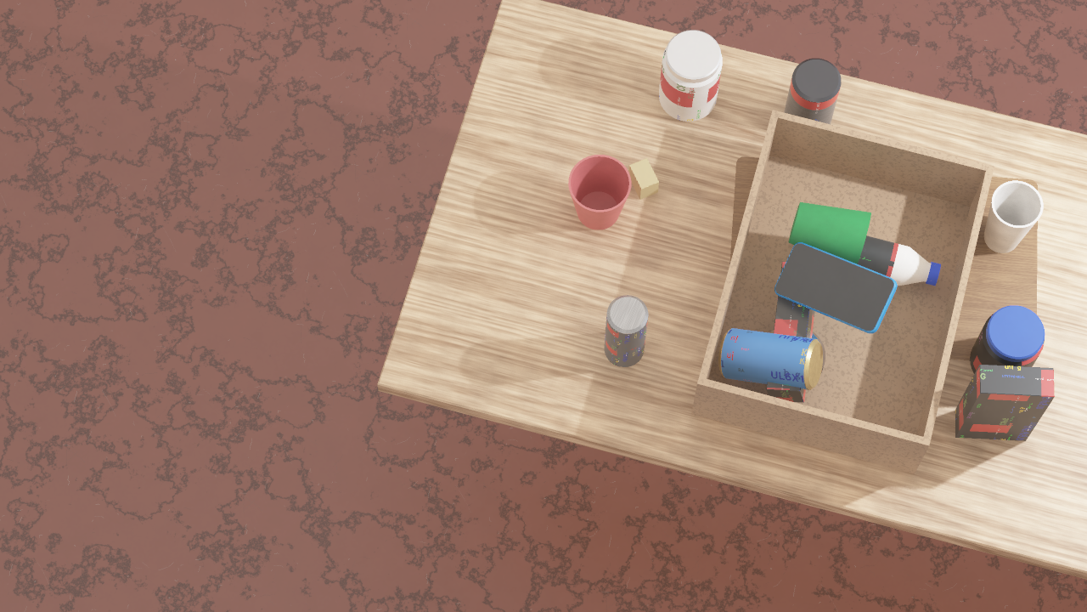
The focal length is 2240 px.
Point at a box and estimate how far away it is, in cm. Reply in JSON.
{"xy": [1004, 402], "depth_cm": 280.1}
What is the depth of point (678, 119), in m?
3.099
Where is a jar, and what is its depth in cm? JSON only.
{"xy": [690, 76], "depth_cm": 298.8}
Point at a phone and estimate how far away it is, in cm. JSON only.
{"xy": [836, 287], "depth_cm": 287.7}
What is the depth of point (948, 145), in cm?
309.3
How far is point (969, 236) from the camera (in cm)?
293.2
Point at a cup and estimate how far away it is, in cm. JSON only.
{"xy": [831, 229], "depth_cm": 290.6}
